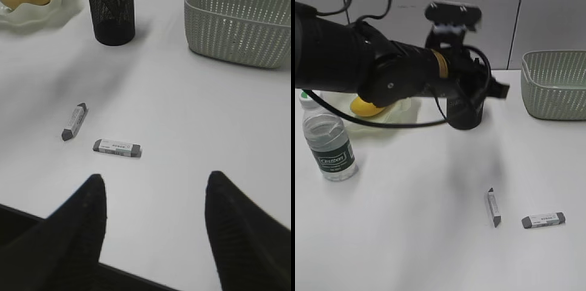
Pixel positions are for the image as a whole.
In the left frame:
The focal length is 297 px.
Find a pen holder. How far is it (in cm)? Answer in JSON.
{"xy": [112, 20], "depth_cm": 49.9}
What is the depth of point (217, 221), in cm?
10.4
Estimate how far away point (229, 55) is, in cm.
48.7
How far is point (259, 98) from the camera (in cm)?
45.1
